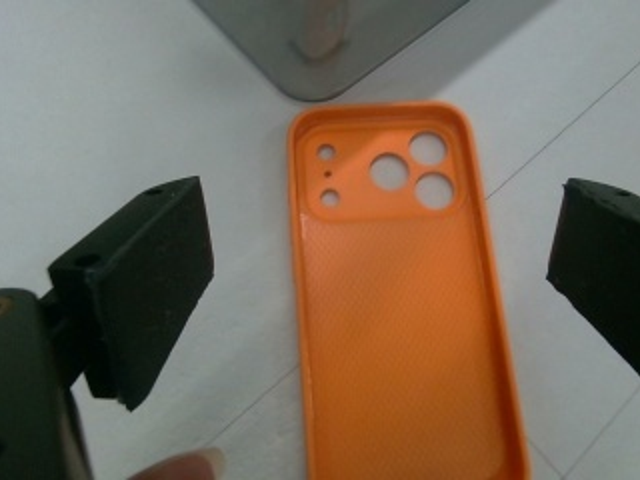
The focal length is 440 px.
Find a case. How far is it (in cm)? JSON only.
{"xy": [399, 291], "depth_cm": 16.8}
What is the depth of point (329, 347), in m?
0.160
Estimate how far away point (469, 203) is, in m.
0.179
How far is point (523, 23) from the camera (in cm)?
20.9
